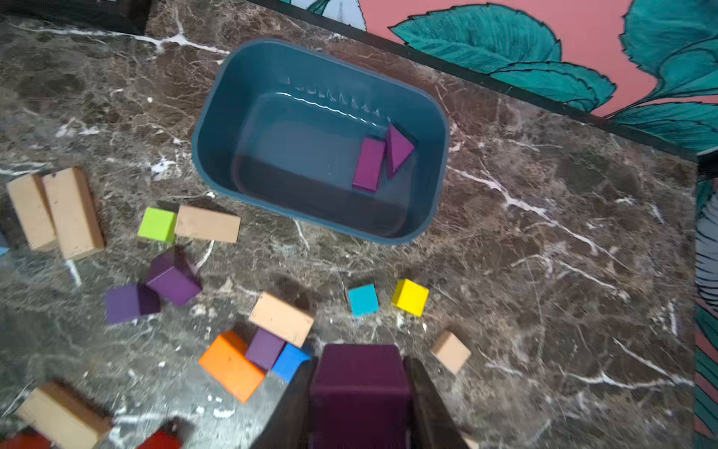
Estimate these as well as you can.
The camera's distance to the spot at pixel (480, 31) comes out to 33.8 centimeters.
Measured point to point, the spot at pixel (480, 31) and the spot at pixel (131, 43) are 45.2 centimeters apart.
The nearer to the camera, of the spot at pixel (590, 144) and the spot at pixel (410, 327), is the spot at pixel (410, 327).
